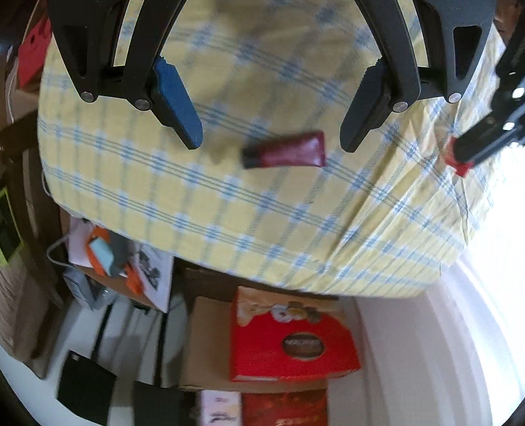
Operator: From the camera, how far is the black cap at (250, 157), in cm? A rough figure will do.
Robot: 13 cm
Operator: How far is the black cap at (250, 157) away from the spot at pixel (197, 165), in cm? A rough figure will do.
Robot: 4 cm
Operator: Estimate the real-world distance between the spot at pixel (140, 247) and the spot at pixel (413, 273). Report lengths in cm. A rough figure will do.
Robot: 54 cm
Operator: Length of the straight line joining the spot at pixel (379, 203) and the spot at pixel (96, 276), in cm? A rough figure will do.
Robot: 68 cm
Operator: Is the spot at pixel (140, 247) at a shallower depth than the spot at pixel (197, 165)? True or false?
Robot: False
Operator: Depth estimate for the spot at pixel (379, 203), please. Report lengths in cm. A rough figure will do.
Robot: 16 cm
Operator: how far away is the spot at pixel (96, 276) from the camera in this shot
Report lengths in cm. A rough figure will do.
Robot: 45 cm
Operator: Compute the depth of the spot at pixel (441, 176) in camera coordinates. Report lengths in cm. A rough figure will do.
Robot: 15 cm
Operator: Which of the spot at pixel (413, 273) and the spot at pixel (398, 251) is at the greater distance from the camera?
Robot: The spot at pixel (413, 273)
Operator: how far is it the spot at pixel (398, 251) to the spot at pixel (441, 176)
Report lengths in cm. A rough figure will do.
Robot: 10 cm
